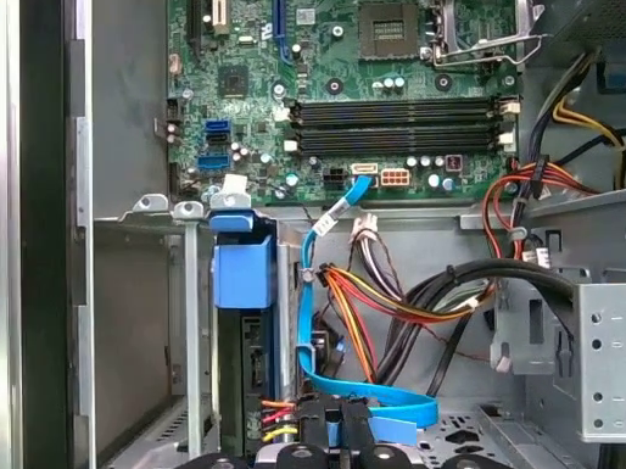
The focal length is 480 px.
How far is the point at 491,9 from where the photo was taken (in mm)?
335

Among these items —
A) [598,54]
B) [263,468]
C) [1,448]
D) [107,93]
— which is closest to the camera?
[263,468]

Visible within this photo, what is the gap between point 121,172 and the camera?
10.75 inches

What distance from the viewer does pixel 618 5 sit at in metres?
0.26

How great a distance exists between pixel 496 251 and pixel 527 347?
64 mm

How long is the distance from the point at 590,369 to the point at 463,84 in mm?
216

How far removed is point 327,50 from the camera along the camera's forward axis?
1.120 ft

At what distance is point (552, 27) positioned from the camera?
30.1cm

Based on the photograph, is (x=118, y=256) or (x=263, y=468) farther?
(x=118, y=256)

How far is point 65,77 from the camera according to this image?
191mm

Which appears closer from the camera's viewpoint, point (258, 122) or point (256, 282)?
point (256, 282)

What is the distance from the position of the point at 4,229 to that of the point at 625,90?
469mm

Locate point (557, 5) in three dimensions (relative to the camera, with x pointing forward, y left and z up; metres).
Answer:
(0.292, -0.146, 0.137)

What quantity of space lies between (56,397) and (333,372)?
183mm

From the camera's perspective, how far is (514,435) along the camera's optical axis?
299 mm

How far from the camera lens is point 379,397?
9.21 inches

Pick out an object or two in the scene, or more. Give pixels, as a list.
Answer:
- cables (402, 305)

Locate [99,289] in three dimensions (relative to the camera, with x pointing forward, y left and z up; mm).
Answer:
(241, 109, -28)
